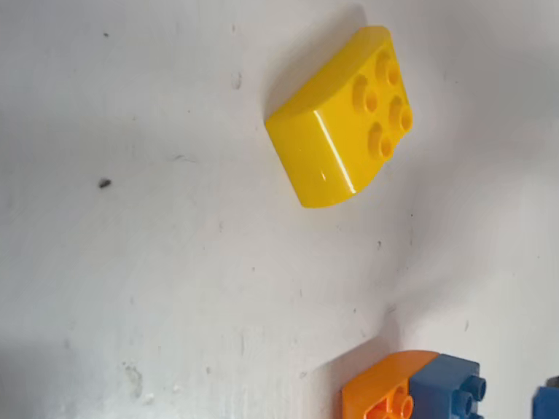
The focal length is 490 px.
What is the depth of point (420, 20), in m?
0.232
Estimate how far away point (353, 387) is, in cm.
19.9
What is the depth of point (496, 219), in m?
0.342
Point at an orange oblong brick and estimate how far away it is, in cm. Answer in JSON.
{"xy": [378, 406], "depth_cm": 19.3}
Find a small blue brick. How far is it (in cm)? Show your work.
Pixel: (446, 385)
Edges: (413, 409), (477, 413)
Size in the image = √((477 − 413)² + (413 − 409)²) = 64 px
Actual size ≈ 2.9 cm
Distance from the camera = focal length × actual size ÷ size in the image = 490 × 2.9 ÷ 64 = 22.2 cm
